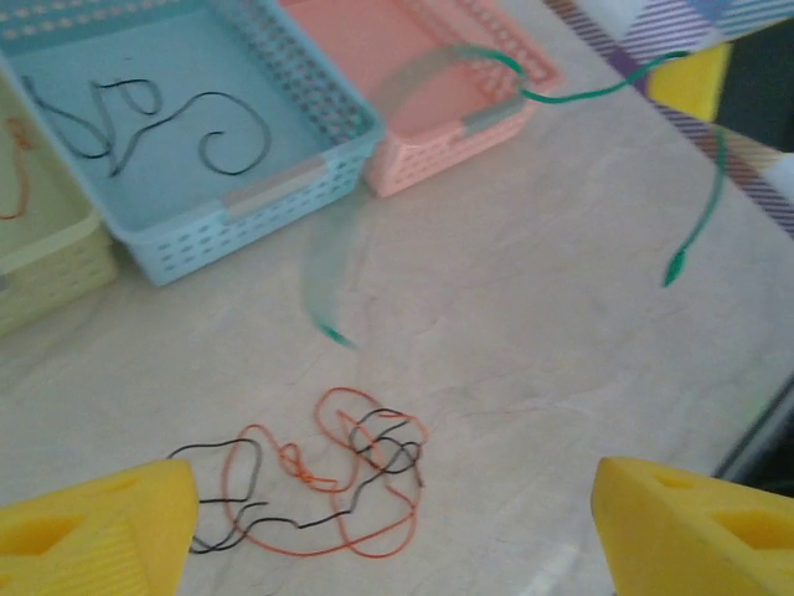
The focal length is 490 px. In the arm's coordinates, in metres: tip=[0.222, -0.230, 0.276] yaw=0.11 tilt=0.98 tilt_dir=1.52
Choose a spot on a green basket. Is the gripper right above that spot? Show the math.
Green basket: at (56, 257)
Spot straight below the gripper: (298, 545)
Gap right in the picture ~ -0.161 m
Gap up in the picture ~ 0.150 m
Picture right, in the arm's axes = (cos(yaw), sin(yaw)) = (cos(0.11), sin(0.11)) = (0.994, 0.110)
Picture up, in the arm's axes = (-sin(yaw), cos(yaw)) = (-0.110, 0.994)
Move = gap right * picture right + gap up * picture up = -0.161 * (0.994, 0.110) + 0.150 * (-0.110, 0.994) = (-0.177, 0.131) m
Goal = tip + move = (0.222, -0.230) + (-0.177, 0.131) = (0.045, -0.099) m
Length of the move = sqrt((-0.177)**2 + 0.131**2) = 0.220 m
Lined up (within 0.02 m)? 0.220 >= 0.02, so no
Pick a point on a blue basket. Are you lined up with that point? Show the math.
Blue basket: at (271, 137)
Spot straight below the gripper: (298, 545)
Gap right in the picture ~ -0.054 m
Gap up in the picture ~ 0.335 m
Picture right, in the arm's axes = (cos(yaw), sin(yaw)) = (cos(0.11), sin(0.11)) = (0.994, 0.110)
Picture up, in the arm's axes = (-sin(yaw), cos(yaw)) = (-0.110, 0.994)
Move = gap right * picture right + gap up * picture up = -0.054 * (0.994, 0.110) + 0.335 * (-0.110, 0.994) = (-0.091, 0.327) m
Goal = tip + move = (0.222, -0.230) + (-0.091, 0.327) = (0.131, 0.097) m
Length of the move = sqrt((-0.091)**2 + 0.327**2) = 0.339 m
Lined up (within 0.02 m)? 0.339 >= 0.02, so no
